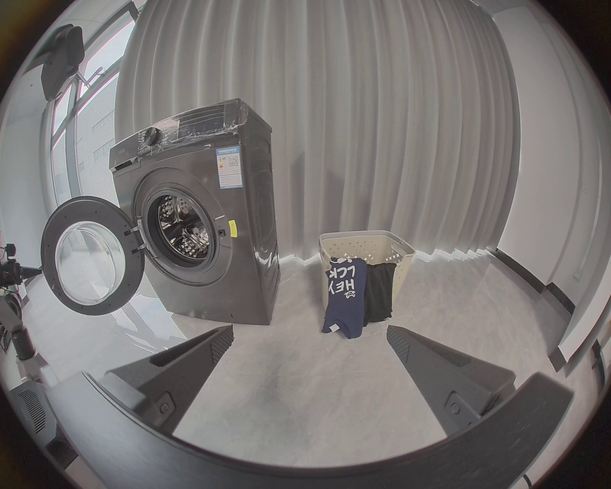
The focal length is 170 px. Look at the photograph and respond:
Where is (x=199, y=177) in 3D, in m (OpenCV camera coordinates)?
(-0.304, -0.191, 0.402)

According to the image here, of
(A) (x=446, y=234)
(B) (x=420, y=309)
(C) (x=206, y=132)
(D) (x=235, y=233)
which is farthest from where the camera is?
(A) (x=446, y=234)

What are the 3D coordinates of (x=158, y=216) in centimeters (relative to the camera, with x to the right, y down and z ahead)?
(-60.4, -11.0, 52.8)

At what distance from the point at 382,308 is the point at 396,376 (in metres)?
0.275

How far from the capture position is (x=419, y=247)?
1.212 metres

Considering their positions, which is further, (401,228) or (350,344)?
(401,228)

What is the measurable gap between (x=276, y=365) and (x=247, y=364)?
0.378ft

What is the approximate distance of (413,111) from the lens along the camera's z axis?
71.1 cm

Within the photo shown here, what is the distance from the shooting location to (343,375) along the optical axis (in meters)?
0.498

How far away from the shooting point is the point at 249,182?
0.436m

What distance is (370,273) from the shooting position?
21.63 inches

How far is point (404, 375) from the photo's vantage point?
462mm

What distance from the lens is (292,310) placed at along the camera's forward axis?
0.799 m

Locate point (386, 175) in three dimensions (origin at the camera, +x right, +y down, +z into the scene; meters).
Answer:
(0.511, -0.433, 0.942)

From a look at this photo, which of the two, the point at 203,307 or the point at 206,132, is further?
the point at 203,307

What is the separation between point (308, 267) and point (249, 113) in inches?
37.10

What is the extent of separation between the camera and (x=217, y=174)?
0.401 m

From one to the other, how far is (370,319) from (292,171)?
0.883m

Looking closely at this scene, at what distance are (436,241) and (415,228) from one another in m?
0.282

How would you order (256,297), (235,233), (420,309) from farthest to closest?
(420,309)
(256,297)
(235,233)

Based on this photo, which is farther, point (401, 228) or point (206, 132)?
point (401, 228)

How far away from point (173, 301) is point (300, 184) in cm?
93.1

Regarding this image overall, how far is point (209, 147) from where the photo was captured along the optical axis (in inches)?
14.39
